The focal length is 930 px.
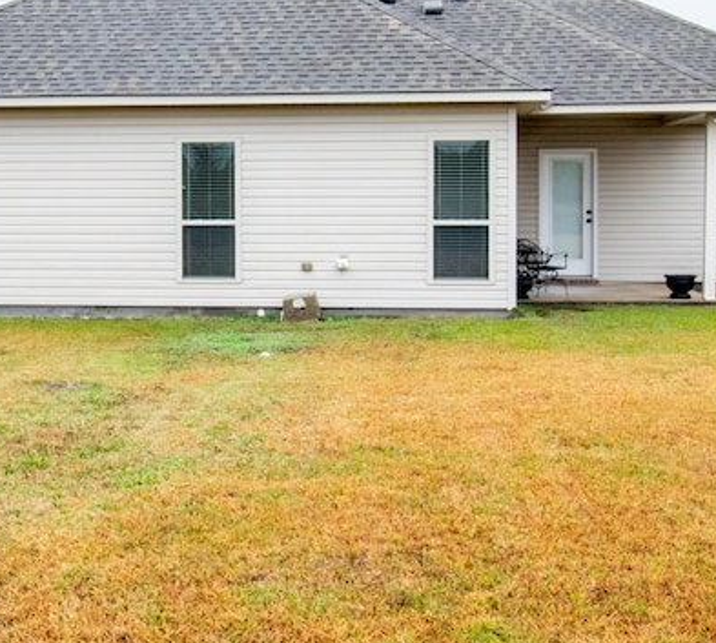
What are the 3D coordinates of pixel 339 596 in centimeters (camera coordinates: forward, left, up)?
(338, 6, -97)

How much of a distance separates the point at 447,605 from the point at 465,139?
27.3 ft

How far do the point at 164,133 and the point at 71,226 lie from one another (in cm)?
164

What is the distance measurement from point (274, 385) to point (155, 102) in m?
5.16

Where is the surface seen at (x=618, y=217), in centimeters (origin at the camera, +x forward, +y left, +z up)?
(1412, -400, 160)

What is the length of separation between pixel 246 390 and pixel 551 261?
830 centimetres

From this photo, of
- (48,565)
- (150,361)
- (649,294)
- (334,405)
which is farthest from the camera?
(649,294)

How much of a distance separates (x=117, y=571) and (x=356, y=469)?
159 cm

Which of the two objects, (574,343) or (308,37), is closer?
(574,343)

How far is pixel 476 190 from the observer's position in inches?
433

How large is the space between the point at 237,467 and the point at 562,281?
9953mm

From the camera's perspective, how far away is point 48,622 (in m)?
3.19

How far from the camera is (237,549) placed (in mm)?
3800

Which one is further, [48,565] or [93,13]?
[93,13]

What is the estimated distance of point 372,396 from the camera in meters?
6.71

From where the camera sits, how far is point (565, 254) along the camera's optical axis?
46.8ft

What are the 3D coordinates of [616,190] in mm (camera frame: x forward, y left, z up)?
(14063, -3962, 2010)

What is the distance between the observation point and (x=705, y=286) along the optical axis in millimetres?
12347

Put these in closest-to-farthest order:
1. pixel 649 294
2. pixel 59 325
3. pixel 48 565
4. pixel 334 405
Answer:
pixel 48 565
pixel 334 405
pixel 59 325
pixel 649 294

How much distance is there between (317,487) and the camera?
4581 millimetres

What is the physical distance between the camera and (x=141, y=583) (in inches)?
138

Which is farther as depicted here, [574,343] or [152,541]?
[574,343]

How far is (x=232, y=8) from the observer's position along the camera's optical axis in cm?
1234
